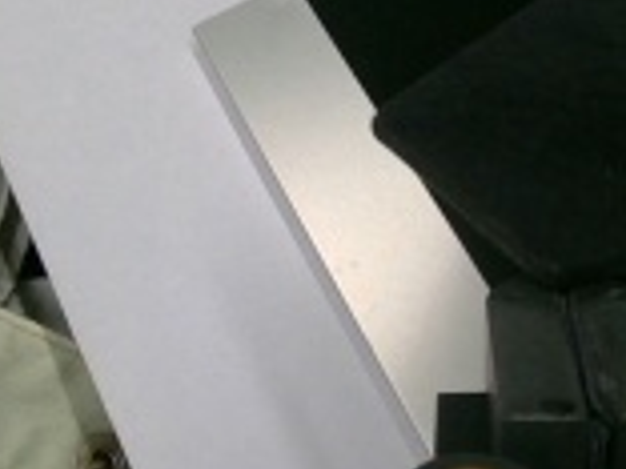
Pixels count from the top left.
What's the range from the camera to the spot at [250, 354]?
Estimated at 20.3 cm.
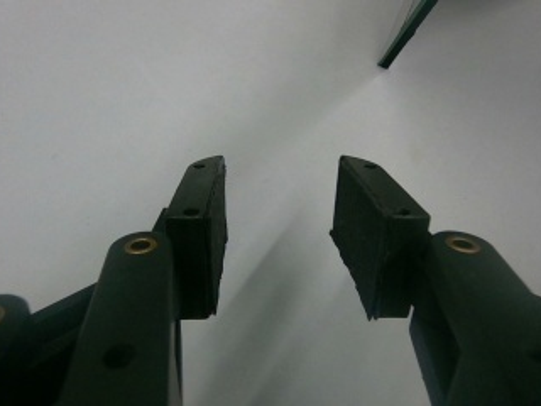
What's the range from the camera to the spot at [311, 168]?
Estimated at 15.4 cm.
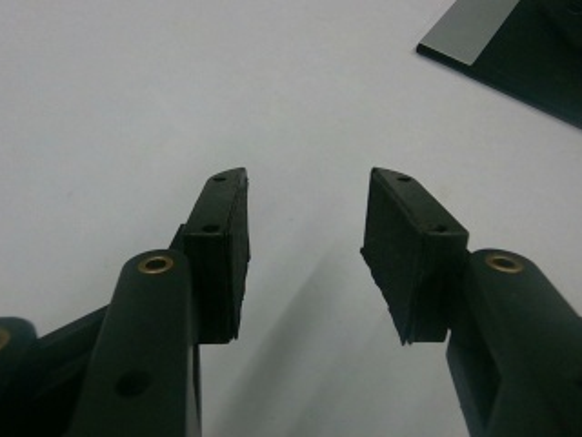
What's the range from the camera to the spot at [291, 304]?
Estimated at 13.8 cm.
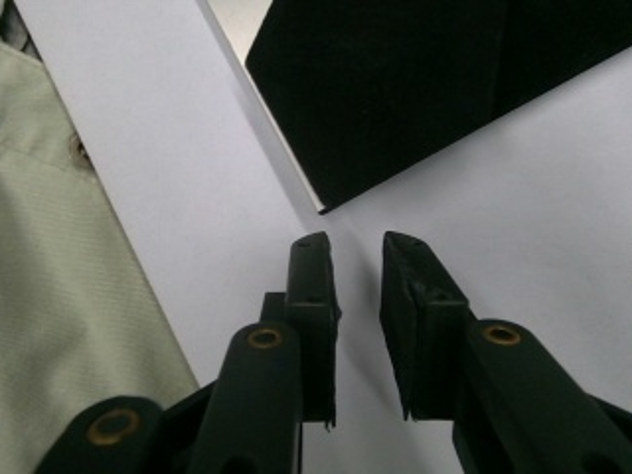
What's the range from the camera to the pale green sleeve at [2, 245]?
Estimated at 17.7 cm.
